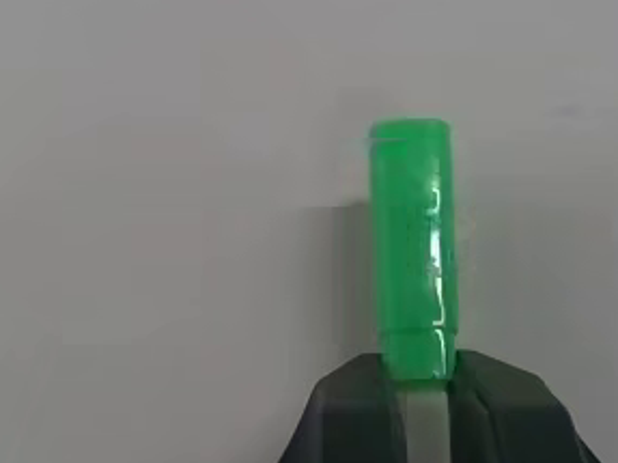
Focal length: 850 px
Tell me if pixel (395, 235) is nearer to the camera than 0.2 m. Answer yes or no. yes
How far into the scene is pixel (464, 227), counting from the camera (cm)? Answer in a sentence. Along the camera's viewing axis, pixel (464, 227) is 11 cm out.
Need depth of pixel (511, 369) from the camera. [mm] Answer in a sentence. From the lens, pixel (511, 369) is about 88 mm away.
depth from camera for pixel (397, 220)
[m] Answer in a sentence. From the viewpoint of this photo, pixel (397, 220) is 0.10 m away.
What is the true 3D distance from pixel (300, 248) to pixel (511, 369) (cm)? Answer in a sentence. The distance from pixel (300, 248) to pixel (511, 369) is 4 cm.
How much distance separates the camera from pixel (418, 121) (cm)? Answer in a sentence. In camera coordinates, pixel (418, 121) has a depth of 10 cm.
